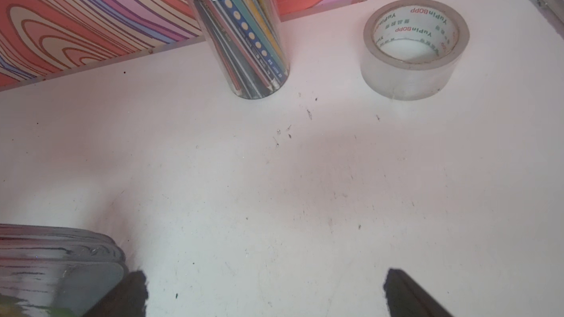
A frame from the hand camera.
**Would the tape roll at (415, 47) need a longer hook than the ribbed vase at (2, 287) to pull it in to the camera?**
yes

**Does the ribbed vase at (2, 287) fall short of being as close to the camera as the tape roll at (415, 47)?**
no

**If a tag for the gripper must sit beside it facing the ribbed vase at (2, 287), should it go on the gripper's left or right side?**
left

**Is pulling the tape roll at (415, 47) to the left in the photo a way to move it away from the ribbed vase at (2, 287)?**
no

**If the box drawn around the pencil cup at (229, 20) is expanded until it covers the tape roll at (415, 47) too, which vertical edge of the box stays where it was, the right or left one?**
left

